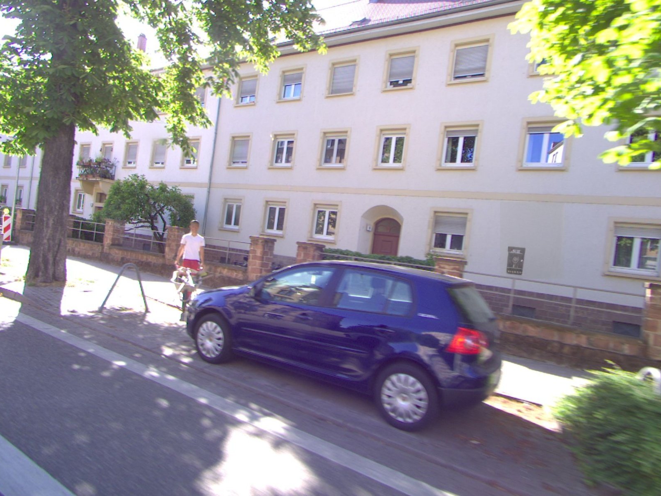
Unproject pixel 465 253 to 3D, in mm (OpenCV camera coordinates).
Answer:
(4707, 174, 14218)

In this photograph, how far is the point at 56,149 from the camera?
8.46 meters

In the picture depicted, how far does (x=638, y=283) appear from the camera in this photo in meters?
11.7

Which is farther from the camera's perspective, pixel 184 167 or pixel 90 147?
pixel 90 147

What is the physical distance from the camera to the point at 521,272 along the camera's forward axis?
1327 cm

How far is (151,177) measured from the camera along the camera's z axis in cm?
2373

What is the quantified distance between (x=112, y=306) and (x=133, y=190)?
37.7 feet

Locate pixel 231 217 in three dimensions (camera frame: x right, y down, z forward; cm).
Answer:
(-541, -161, 2239)

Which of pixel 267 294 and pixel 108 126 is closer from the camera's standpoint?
pixel 267 294

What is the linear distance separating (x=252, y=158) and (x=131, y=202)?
5748mm

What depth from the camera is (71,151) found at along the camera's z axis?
8693 mm

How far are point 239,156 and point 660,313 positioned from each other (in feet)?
58.7

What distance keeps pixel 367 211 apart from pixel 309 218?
2784mm

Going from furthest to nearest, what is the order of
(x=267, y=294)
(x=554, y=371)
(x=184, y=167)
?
1. (x=184, y=167)
2. (x=554, y=371)
3. (x=267, y=294)

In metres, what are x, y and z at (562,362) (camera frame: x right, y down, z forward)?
(4.15, 1.96, 7.24)

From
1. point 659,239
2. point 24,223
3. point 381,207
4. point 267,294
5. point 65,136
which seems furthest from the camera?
point 24,223

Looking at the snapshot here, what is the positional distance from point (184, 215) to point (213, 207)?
2319 mm

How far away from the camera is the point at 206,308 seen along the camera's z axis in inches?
208

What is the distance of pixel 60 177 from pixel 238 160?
1228 centimetres

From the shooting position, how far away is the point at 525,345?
757cm

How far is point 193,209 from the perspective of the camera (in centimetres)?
2155

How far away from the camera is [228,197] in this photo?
20392 mm

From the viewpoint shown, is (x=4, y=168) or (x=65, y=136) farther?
(x=4, y=168)
